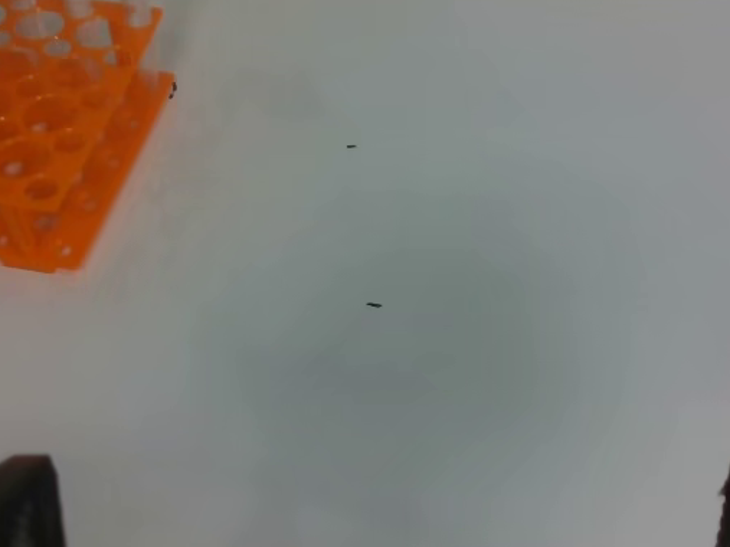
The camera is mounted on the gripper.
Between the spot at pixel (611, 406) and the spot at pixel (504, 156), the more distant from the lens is the spot at pixel (504, 156).
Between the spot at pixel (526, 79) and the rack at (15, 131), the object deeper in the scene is the spot at pixel (526, 79).
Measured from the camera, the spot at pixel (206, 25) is 64.1 cm away.
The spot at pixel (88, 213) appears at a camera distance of 49.8 cm.
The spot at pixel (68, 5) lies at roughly 51.1 cm from the camera.
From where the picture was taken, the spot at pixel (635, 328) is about 46.8 cm away.
